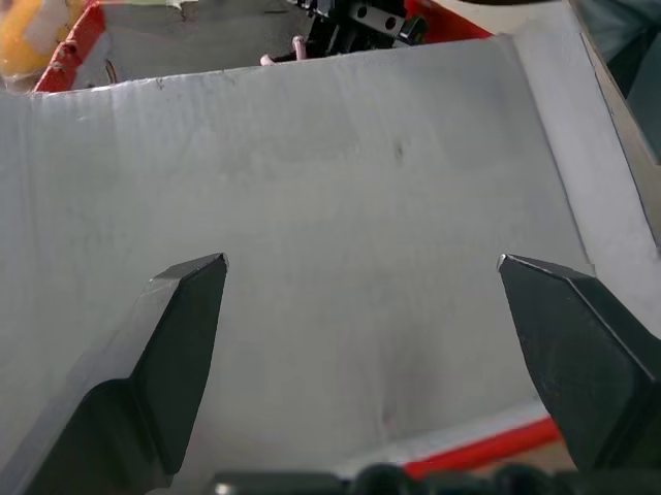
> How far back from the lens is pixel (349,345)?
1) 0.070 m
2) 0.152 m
2
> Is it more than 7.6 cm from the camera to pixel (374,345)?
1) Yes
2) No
1
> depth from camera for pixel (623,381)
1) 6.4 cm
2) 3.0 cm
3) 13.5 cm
1
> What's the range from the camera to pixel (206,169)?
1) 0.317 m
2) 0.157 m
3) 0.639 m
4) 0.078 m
2
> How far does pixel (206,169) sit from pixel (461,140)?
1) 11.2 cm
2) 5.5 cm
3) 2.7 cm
1
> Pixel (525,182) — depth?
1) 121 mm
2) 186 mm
2
